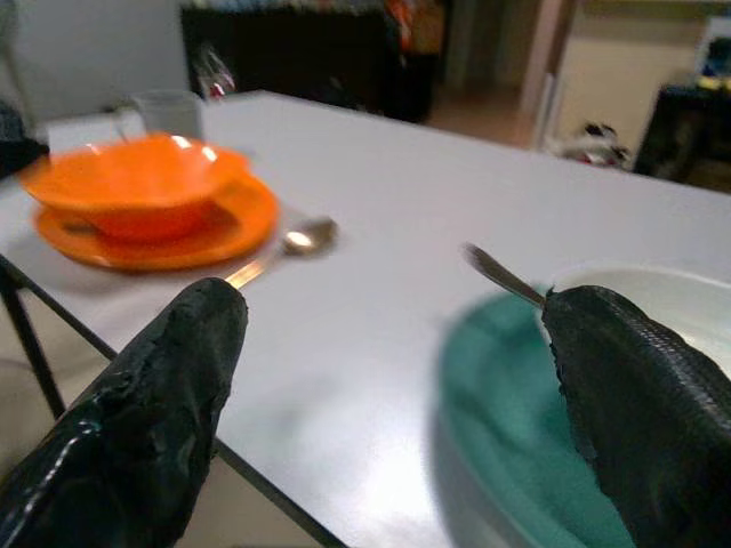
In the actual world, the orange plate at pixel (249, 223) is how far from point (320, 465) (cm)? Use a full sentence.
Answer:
The orange plate at pixel (249, 223) and point (320, 465) sit about 26.9 centimetres from each other.
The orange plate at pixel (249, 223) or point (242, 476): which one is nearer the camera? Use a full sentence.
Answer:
Depth-wise, of the orange plate at pixel (249, 223) and point (242, 476), the nearer is point (242, 476).
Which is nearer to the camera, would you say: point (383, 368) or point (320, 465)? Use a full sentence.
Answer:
Of point (320, 465) and point (383, 368), the one nearer the lens is point (320, 465).
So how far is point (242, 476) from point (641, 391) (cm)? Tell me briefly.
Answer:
Between point (242, 476) and point (641, 391), the distance is 21.7 centimetres.
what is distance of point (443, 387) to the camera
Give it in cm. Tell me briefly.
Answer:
Judging by eye, point (443, 387) is 25.3 centimetres from the camera.
